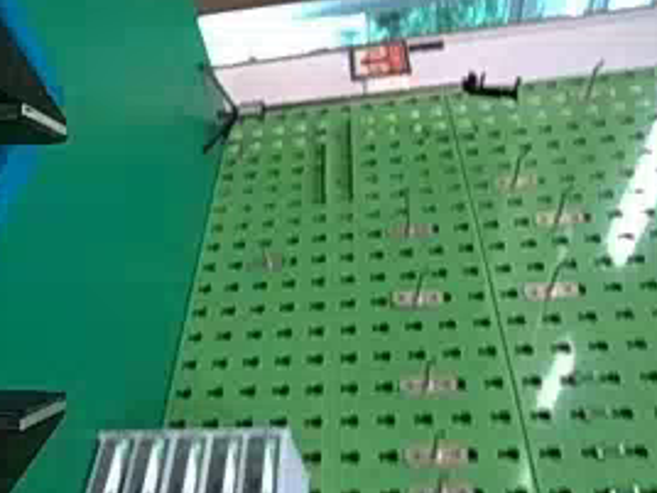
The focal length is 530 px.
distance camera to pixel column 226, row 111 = 1.136m
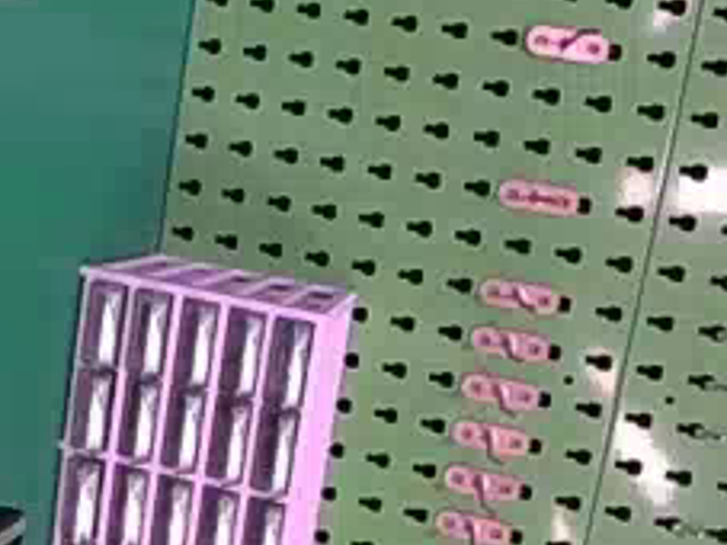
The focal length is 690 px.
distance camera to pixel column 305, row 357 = 0.573m
